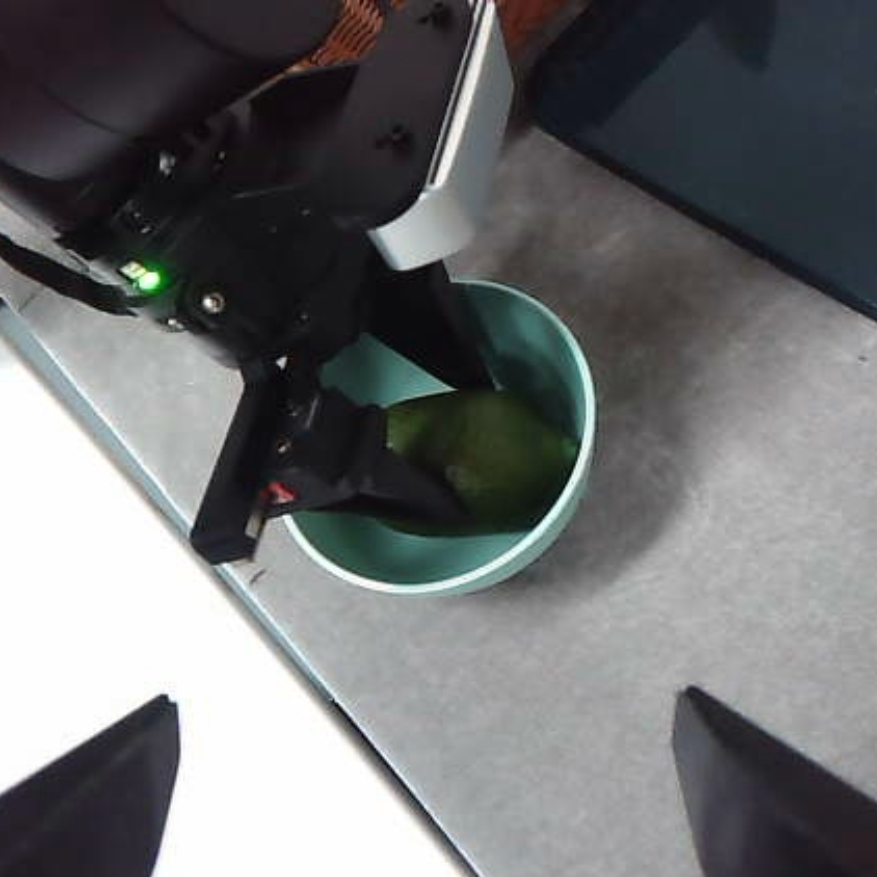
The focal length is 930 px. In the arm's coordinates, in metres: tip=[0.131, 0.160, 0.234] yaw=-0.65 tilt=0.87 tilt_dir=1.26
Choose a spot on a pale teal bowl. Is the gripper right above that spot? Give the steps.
Pale teal bowl: at (530, 352)
Where the gripper would land: (667, 845)
Gap right in the image ≈ -0.026 m
Gap up in the image ≈ 0.168 m
Image right, in the arm's axes = (cos(yaw), sin(yaw)) = (cos(-0.65), sin(-0.65)) = (0.796, -0.605)
Image up, in the arm's axes = (-sin(yaw), cos(yaw)) = (0.605, 0.796)
Move = gap right * image right + gap up * image up = -0.026 * (0.796, -0.605) + 0.168 * (0.605, 0.796) = (0.081, 0.149) m
Target = tip + move = (0.131, 0.160) + (0.081, 0.149) = (0.212, 0.309) m
Distance to move = sqrt(0.081^2 + 0.149^2) = 0.170 m
Lined up (within 0.02 m)? 0.170 >= 0.02, so no
